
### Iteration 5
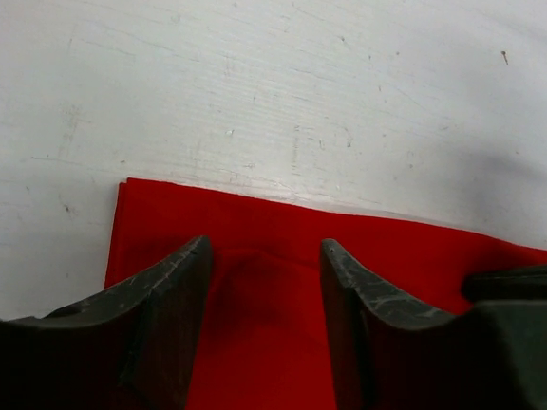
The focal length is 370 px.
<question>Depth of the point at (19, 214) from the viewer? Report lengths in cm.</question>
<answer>15.7</answer>

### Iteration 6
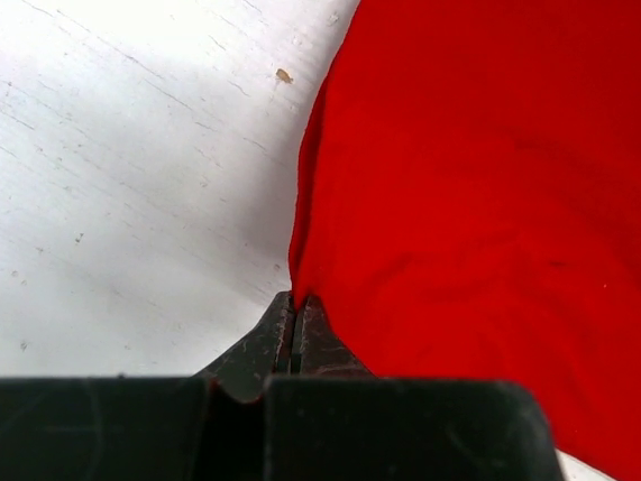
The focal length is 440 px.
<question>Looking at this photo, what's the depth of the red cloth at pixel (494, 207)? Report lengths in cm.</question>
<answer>19.7</answer>

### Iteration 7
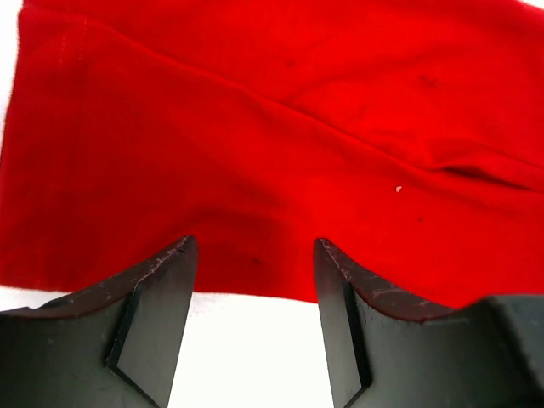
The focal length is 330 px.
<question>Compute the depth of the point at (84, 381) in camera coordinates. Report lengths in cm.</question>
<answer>6.5</answer>
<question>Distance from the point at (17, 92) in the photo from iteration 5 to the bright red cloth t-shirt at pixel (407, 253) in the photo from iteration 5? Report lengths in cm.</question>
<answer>20.8</answer>

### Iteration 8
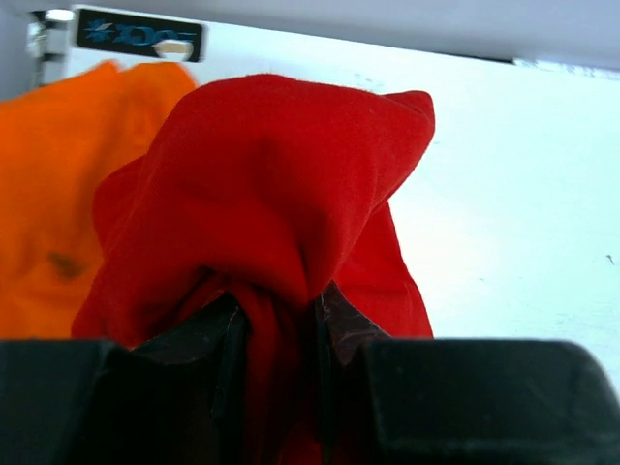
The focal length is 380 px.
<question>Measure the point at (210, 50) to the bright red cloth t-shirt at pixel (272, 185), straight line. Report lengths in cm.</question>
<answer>27.6</answer>
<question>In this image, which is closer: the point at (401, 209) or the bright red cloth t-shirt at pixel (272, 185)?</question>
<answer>bright red cloth t-shirt at pixel (272, 185)</answer>
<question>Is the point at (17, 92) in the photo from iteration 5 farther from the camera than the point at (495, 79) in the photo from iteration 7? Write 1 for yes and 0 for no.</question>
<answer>0</answer>
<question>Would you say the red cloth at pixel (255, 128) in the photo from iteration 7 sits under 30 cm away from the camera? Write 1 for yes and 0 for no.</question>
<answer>1</answer>
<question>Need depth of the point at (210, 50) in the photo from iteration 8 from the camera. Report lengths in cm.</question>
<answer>32.8</answer>
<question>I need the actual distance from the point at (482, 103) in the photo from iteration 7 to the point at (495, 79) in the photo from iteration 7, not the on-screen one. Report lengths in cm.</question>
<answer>1.6</answer>
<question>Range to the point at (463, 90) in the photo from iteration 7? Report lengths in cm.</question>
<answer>18.5</answer>
